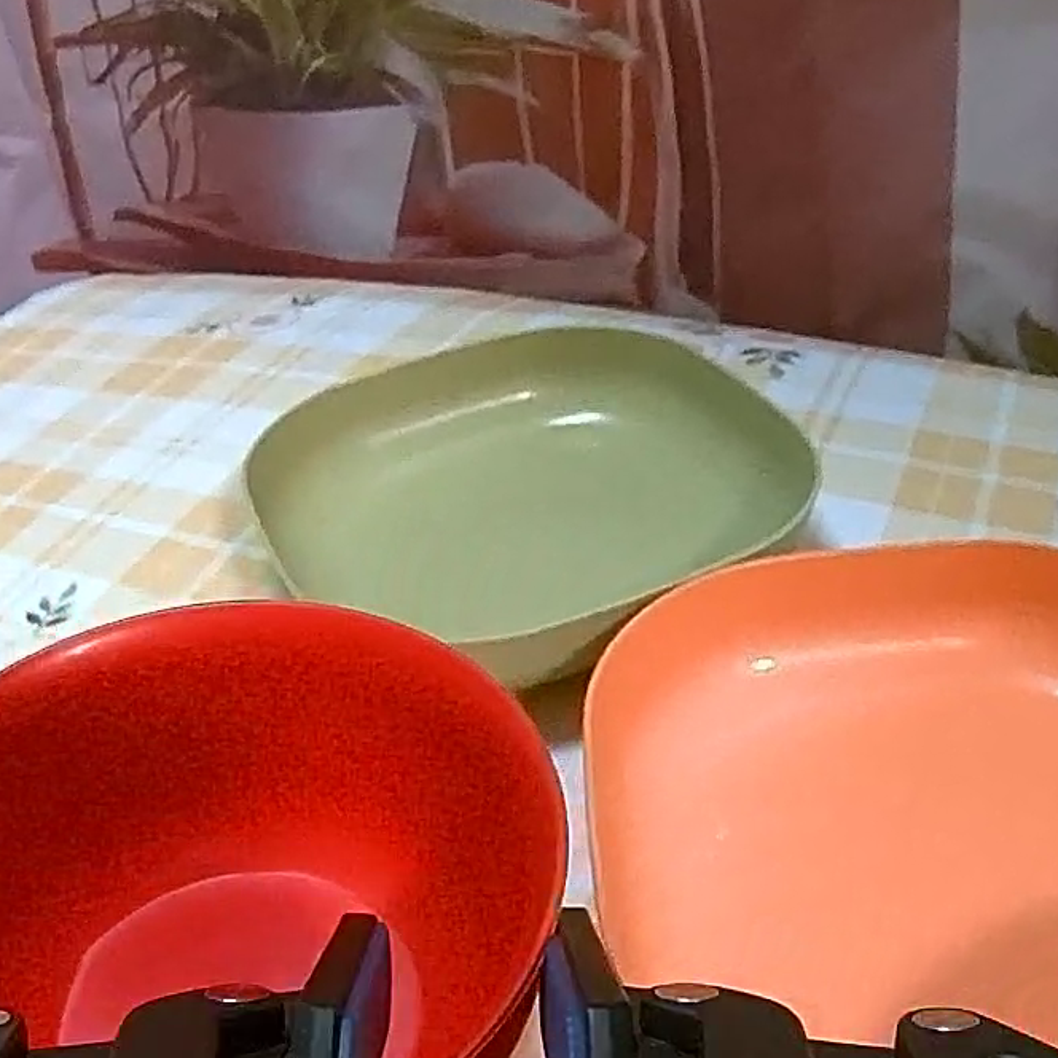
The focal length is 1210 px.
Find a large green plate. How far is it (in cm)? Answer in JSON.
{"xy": [501, 499], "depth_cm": 36.0}
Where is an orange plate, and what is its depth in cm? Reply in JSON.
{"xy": [881, 779], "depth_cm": 25.4}
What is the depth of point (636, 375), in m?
0.376
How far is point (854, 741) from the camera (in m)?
0.262
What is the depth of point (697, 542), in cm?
33.0
